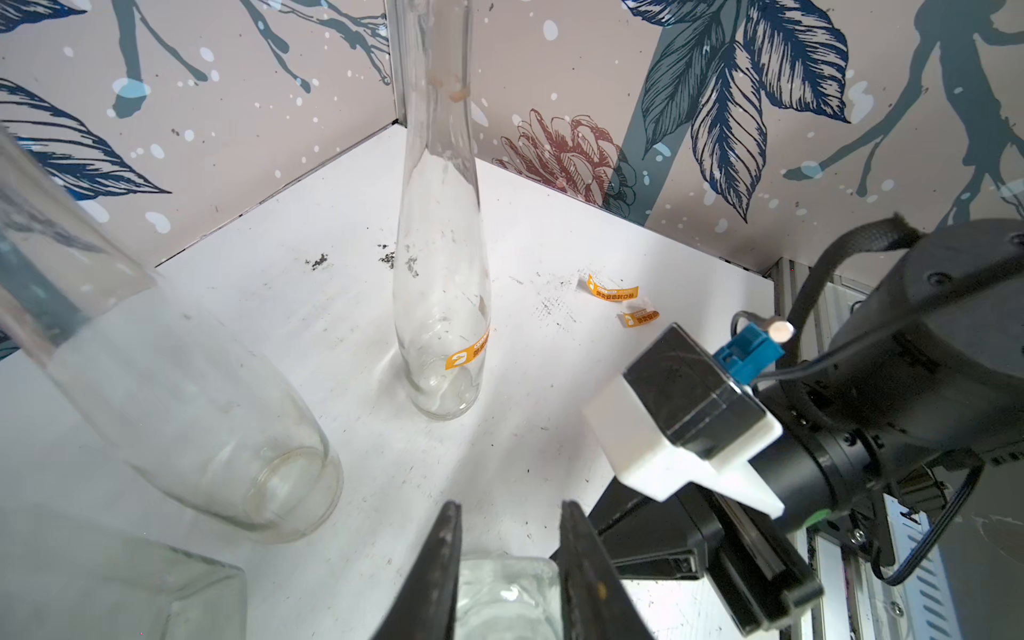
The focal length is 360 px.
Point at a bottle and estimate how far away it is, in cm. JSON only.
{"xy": [442, 278], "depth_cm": 22.5}
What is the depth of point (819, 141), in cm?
46.7
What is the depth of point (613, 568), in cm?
6.6
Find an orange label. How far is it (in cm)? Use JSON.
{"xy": [460, 358], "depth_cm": 27.3}
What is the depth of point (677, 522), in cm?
15.7
